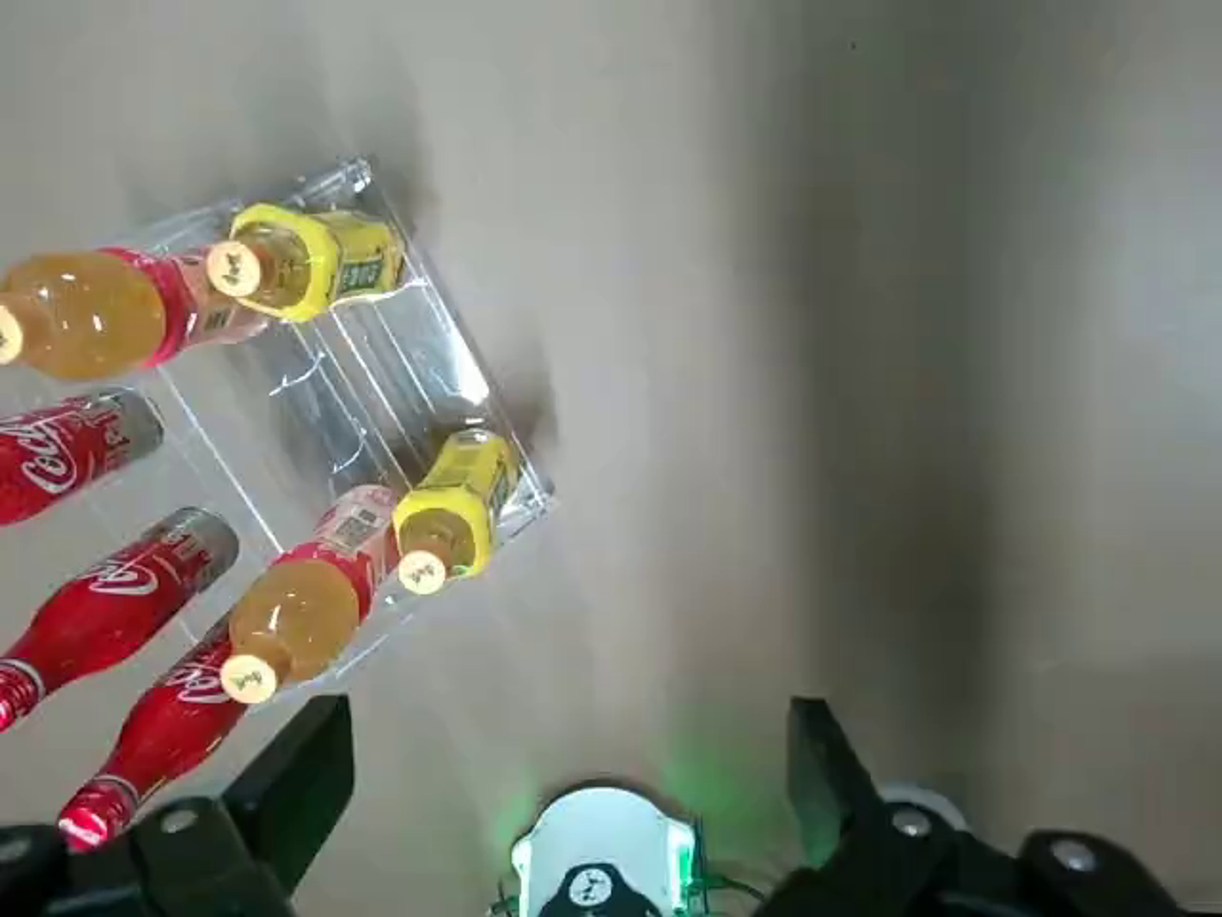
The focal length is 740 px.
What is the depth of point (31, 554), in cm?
68.1
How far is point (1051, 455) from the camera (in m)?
0.638
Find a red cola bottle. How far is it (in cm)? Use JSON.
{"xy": [104, 612], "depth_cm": 38.8}
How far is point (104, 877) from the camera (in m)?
0.093
